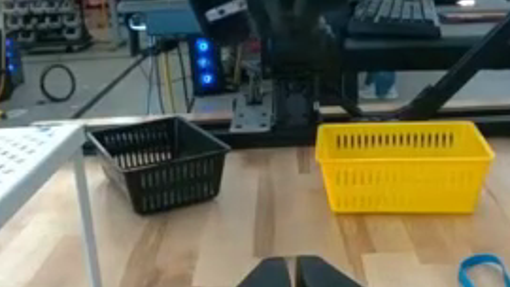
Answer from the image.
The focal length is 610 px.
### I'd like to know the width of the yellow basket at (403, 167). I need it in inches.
5.6 in.

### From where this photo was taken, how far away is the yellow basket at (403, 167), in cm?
53.4 cm.

